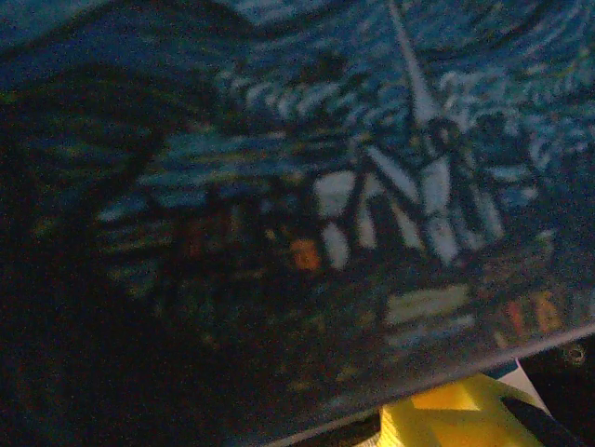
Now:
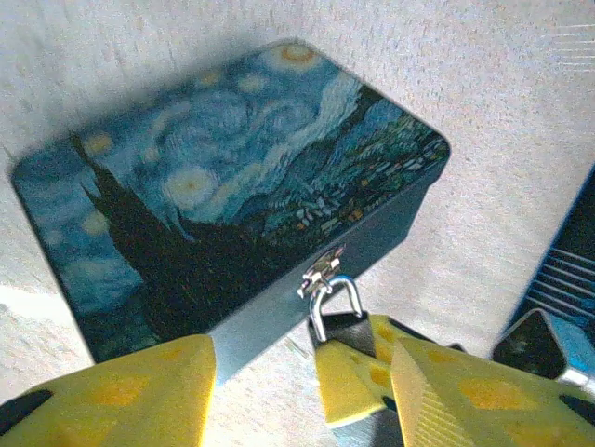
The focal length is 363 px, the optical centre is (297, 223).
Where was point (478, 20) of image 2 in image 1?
out of view
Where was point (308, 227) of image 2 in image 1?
moved
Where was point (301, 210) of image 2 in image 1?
moved
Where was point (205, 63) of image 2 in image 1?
out of view
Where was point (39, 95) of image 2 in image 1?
out of view
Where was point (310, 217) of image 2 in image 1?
moved
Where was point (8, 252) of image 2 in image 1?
out of view
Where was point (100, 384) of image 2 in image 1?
on the gripper
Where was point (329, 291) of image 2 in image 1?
moved
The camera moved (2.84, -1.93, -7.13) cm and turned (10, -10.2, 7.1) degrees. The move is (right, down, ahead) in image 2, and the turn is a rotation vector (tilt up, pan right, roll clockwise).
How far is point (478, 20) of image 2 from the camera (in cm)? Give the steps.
Same point in image 1: out of view, so can't triangulate
Depth by eye ~ 36.6 cm
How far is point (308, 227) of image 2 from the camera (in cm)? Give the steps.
Same point in image 1: it moved, so can't triangulate
Depth by eye ~ 14.8 cm
